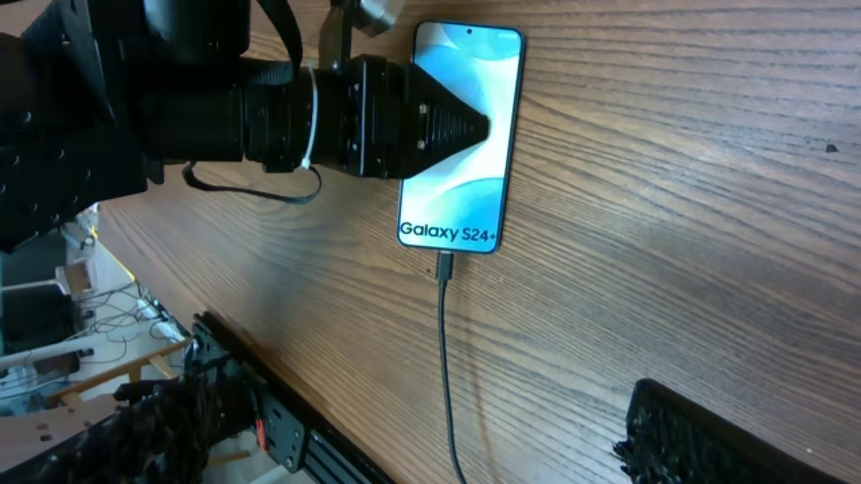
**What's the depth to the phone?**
About 31.4 cm

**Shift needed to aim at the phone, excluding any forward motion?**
2.8 cm to the right and 6.3 cm up

